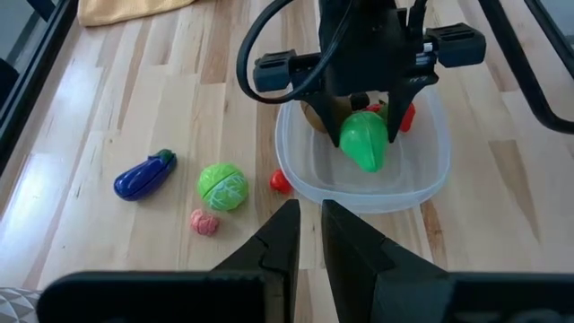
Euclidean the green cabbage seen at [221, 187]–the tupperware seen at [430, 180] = 22.2cm
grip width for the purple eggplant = 3.3cm
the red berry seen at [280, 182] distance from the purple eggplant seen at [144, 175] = 14.8cm
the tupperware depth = 31.3cm
